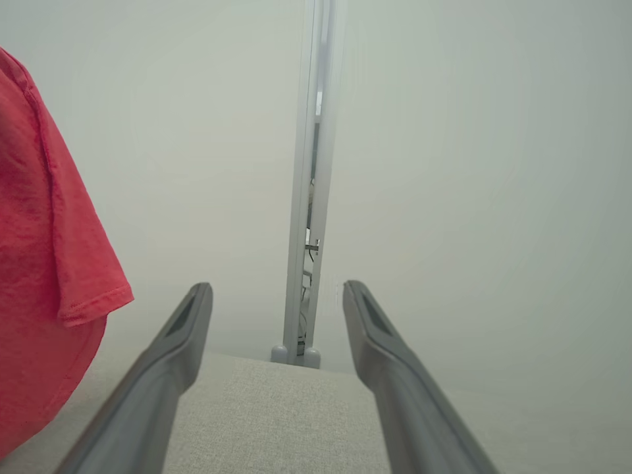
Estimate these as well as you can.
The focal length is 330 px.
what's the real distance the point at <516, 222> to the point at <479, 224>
approx 63 millimeters

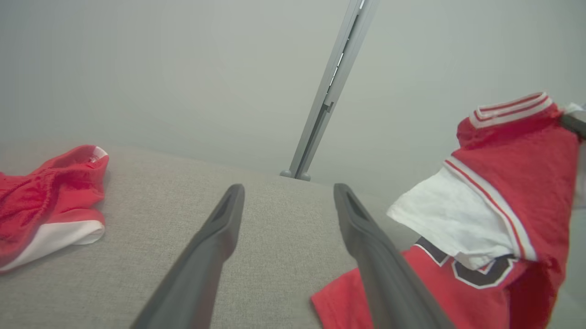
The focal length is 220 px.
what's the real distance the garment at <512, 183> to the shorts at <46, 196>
approx 444 millimeters

